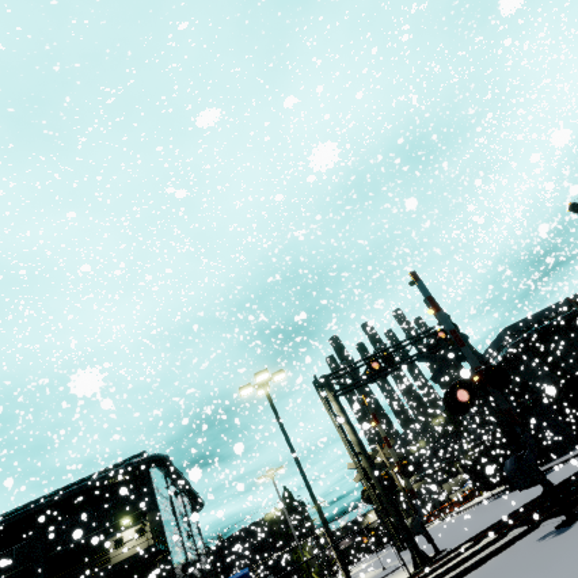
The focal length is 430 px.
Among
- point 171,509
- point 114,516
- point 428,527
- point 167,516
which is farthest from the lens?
point 428,527

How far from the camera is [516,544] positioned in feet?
38.3

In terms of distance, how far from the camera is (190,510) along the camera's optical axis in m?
53.6

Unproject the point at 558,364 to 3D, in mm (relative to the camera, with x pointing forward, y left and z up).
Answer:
(38860, -23854, -6485)

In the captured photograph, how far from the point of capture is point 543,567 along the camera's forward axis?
8061 millimetres

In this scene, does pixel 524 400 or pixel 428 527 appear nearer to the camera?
pixel 524 400

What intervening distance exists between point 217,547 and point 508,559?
72959 mm

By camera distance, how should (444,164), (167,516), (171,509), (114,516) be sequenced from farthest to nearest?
(171,509), (167,516), (114,516), (444,164)

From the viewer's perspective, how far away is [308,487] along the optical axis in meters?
19.5

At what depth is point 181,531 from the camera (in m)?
40.6

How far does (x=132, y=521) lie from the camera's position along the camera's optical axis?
3396cm

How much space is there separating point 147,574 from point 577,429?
118ft

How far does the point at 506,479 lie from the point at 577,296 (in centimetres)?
1840

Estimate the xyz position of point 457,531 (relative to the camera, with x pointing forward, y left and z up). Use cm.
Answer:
(3087, -1156, -1638)

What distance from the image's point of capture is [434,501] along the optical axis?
271ft

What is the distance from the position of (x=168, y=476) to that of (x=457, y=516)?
32.8m

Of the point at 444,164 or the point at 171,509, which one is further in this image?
the point at 171,509

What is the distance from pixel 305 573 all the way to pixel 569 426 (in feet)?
161

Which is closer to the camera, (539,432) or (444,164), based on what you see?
(444,164)

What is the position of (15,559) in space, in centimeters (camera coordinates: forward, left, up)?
(3271, 1957, -1919)

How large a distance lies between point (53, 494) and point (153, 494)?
7781 millimetres

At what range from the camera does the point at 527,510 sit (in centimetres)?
1646

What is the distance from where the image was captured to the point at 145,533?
3346 centimetres
